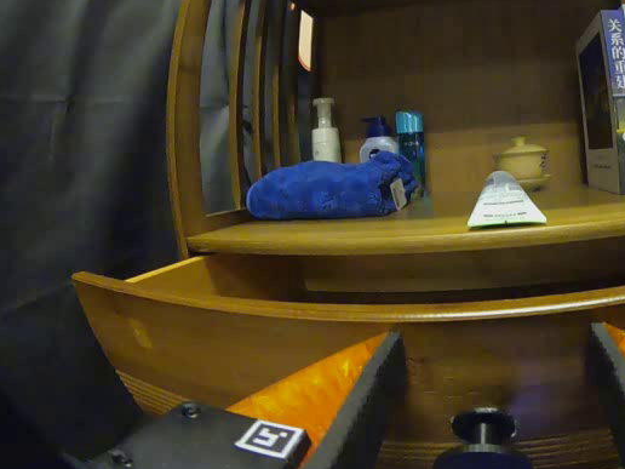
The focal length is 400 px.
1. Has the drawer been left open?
Yes, the drawer is pulled partly open.
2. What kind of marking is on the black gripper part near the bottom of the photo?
It has a square black-and-white marker that looks like a simple blocky code.
3. What is the depth value of the spot at (482, 229)?
27.4 centimeters
4. Check whether the distance from the camera to the point at (412, 89) is below 98 centimeters.
yep
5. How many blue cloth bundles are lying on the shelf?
Just one.
6. Taking depth into account, what's the distance between the spot at (482, 229) and the curved brown wooden drawer at (482, 332)?
14.8 centimeters
